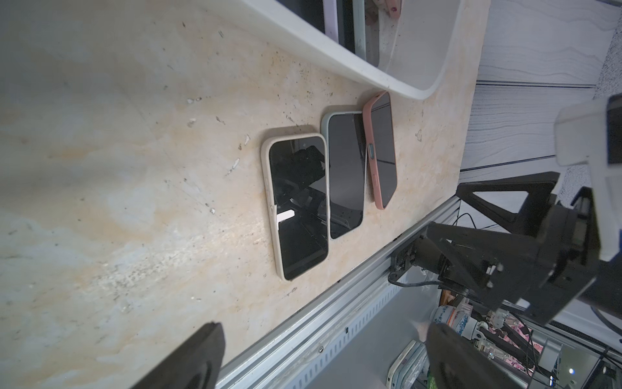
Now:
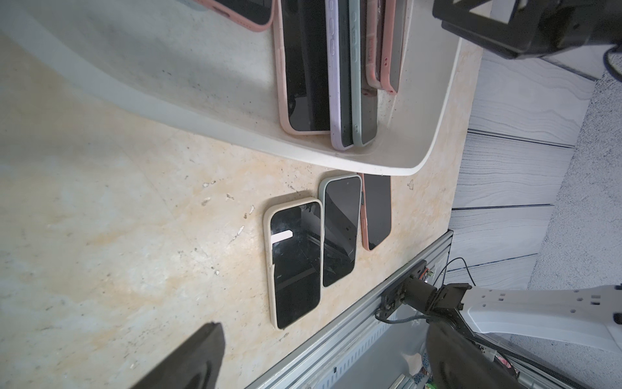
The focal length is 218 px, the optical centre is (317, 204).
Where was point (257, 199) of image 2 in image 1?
[252, 128]
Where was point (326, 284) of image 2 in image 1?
[333, 236]
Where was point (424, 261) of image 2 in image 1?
[433, 222]
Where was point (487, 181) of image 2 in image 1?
[498, 135]
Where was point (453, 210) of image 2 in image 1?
[461, 171]
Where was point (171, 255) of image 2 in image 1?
[156, 183]
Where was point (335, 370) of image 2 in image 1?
[347, 330]
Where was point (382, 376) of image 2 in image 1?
[394, 340]
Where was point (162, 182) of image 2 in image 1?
[136, 90]
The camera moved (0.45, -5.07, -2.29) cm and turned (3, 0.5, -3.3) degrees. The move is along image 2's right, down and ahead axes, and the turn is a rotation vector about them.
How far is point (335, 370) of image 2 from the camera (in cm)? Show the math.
In image 1: (347, 330)
Lens distortion: small, but non-square pixels can throw off triangulation
Depth ~ 38.3 cm
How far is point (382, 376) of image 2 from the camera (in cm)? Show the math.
In image 1: (394, 340)
Lens distortion: small, but non-square pixels can throw off triangulation
Depth ~ 55.3 cm
